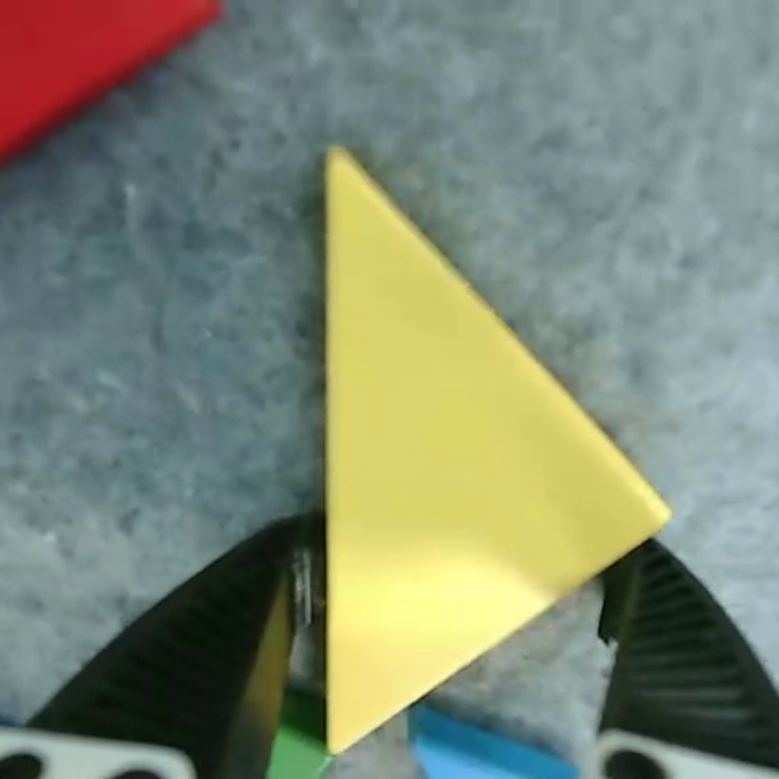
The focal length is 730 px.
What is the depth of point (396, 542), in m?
0.11
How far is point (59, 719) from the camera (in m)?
0.08
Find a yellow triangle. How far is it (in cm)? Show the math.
Location: (479, 499)
Opposite edges: (328, 451), (619, 451)
Size in the image = 619 - 328 = 291 px
Physical size ~ 4.0 cm
Depth = focal length * physical size / size in the image = 730 * 4.0 / 291 = 10.0 cm
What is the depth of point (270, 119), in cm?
9.3
